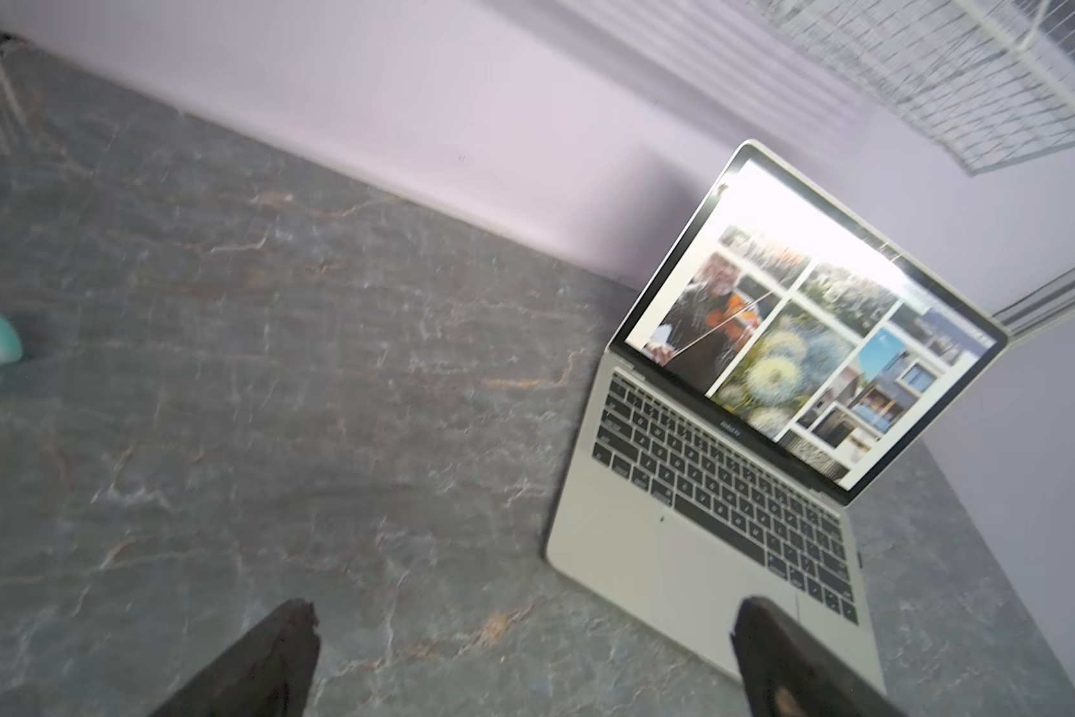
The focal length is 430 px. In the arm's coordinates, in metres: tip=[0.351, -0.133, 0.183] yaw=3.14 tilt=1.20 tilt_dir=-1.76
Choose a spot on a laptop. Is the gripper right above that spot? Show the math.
Laptop: at (790, 351)
Where the gripper would land: (370, 700)
Error right in the picture ≈ 0.322 m
Error up in the picture ≈ 0.260 m
Picture right, in the arm's axes = (cos(yaw), sin(yaw)) = (cos(3.14), sin(3.14)) = (-1.000, 0.002)
Picture up, in the arm's axes = (-sin(yaw), cos(yaw)) = (-0.002, -1.000)
Move = error right · picture right + error up · picture up = 0.322 · (-1.000, 0.002) + 0.260 · (-0.002, -1.000) = (-0.323, -0.259) m
Goal = tip + move = (0.351, -0.133) + (-0.323, -0.259) = (0.028, -0.392) m
Length of the move = √((-0.323)² + (-0.259)²) = 0.414 m
Lined up (within 0.02 m)? 0.414 ≥ 0.02, so no
